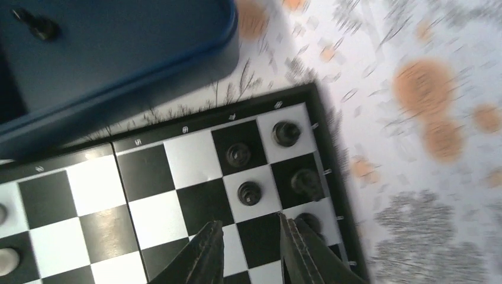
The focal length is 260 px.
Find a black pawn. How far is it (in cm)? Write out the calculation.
Location: (286, 131)
Opposite edges: (273, 129), (298, 138)
Apparent size = √((298 - 273)² + (138 - 129)²) = 27 px
Real size ≈ 1.7 cm
Distance = focal length × real size / apparent size = 260 × 1.7 / 27 = 16.4 cm
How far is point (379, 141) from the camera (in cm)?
18.9
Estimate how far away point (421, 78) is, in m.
0.191
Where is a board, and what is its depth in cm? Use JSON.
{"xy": [110, 202], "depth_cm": 16.3}
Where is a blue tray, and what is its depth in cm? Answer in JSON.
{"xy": [137, 51], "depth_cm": 18.1}
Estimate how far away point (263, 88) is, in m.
0.186
